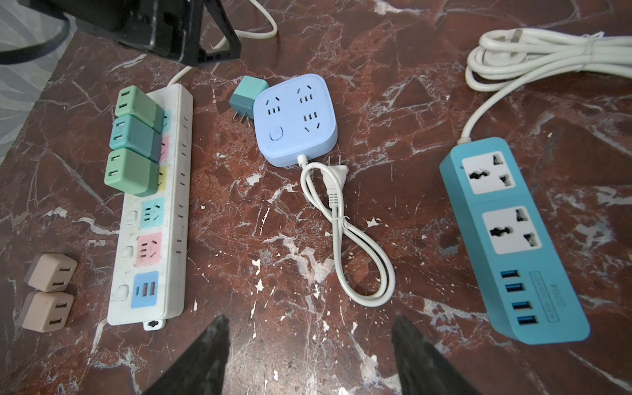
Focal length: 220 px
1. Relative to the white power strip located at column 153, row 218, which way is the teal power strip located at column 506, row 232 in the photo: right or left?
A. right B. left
A
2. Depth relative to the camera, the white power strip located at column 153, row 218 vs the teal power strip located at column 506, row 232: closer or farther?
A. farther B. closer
A
